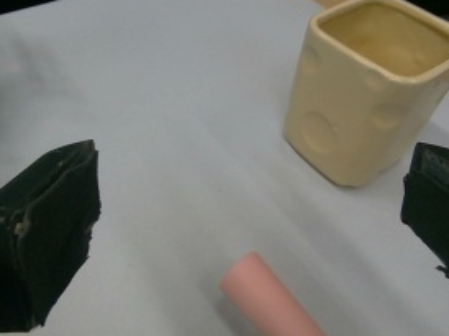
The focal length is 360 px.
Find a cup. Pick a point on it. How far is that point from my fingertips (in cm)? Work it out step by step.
Where the fingertips would meet: pixel (242, 159), depth ≈ 11.2 cm
Cup: pixel (374, 90), depth ≈ 19.9 cm
Forward = object depth - fingertip depth = 19.9 - 11.2 = 8.7 cm
Right of the fingertips ≈ 8.1 cm
Down from the fingertips ≈ -3.3 cm
Total distance = √(forward² + right² + down²) = √(8.7² + 8.1² + (-3.3)²) = 12.3 cm
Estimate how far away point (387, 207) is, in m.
0.26
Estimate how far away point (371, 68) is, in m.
0.19
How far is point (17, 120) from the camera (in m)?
0.31
